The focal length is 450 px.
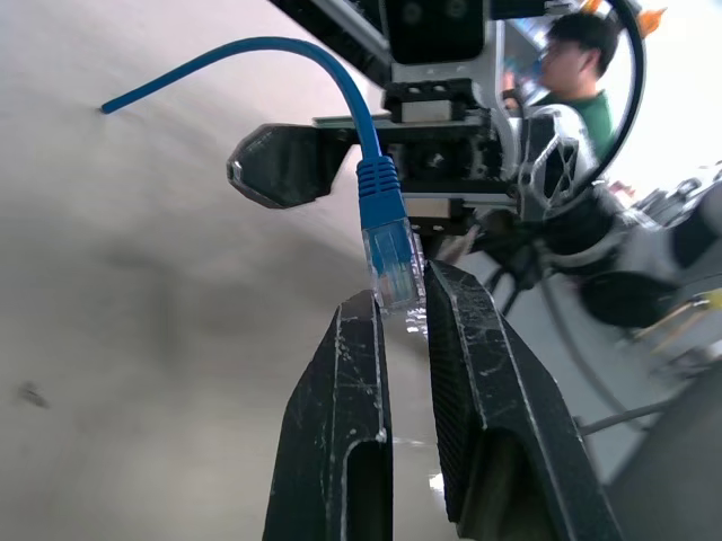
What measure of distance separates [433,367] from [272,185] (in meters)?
0.109

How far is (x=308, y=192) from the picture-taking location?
188 millimetres

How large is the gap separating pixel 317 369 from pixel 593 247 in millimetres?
297

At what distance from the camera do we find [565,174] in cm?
23.9

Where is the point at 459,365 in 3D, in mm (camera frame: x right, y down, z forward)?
(15, 14, 66)

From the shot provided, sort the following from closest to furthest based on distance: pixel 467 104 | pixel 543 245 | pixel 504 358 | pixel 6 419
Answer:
pixel 504 358, pixel 6 419, pixel 467 104, pixel 543 245

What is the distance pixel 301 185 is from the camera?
0.600 feet

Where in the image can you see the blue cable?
[344, 82]

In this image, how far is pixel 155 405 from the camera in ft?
0.437

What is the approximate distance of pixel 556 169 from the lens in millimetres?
222

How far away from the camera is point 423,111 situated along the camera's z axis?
0.170m

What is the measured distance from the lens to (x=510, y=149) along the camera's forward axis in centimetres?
17.8

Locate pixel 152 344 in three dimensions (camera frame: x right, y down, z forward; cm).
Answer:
(-6.9, 2.4, 14.7)

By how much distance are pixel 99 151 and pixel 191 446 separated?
0.137m

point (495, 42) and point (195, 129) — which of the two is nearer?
point (495, 42)

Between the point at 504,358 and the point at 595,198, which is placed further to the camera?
the point at 595,198

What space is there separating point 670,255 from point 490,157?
0.665 feet

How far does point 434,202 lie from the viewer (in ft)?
0.569
